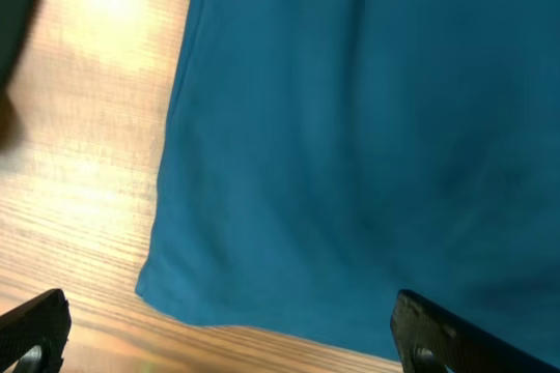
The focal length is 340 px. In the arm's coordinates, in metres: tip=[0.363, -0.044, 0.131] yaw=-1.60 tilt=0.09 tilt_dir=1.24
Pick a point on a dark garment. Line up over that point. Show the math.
Dark garment: pixel (362, 172)
Where the gripper would land: (251, 152)
Error right in the image ~ 0.073 m
Error up in the image ~ -0.012 m
Image right, in the arm's axes = (cos(yaw), sin(yaw)) = (cos(-1.60), sin(-1.60)) = (-0.029, -1.000)
Image up, in the arm's axes = (-sin(yaw), cos(yaw)) = (1.000, -0.029)
Move = error right * image right + error up * image up = 0.073 * (-0.029, -1.000) + (-0.012) * (1.000, -0.029) = (-0.014, -0.073) m
Target = tip + move = (0.363, -0.044) + (-0.014, -0.073) = (0.349, -0.117) m
Distance to move = sqrt((-0.014)**2 + (-0.073)**2) = 0.074 m
Lined up to begin with (within 0.02 m)? 0.074 >= 0.02, so no
